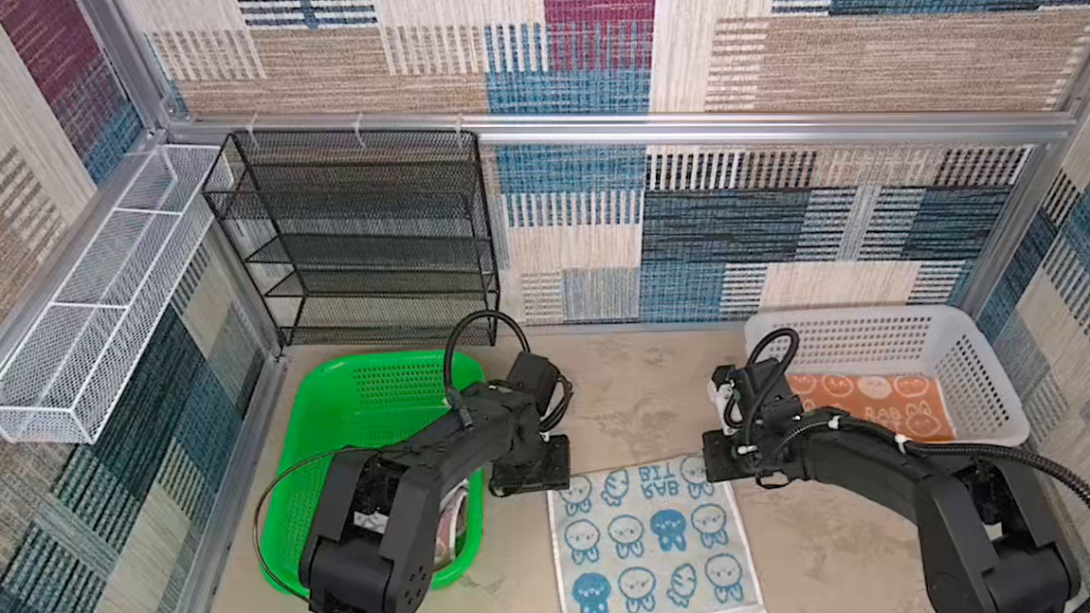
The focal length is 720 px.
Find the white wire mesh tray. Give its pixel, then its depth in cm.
(67, 373), 71.9 cm
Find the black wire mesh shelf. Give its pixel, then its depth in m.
(356, 236), 1.116 m
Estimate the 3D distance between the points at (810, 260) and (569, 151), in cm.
44.6
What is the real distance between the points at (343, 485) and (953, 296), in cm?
107.6
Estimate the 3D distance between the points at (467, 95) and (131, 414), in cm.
58.4
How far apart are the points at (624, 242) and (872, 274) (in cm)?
42.2
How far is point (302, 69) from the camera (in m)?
0.905
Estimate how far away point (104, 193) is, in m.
0.842
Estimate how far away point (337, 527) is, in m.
0.579
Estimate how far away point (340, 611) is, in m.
0.594
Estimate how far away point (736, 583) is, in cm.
93.1
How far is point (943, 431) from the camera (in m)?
1.048
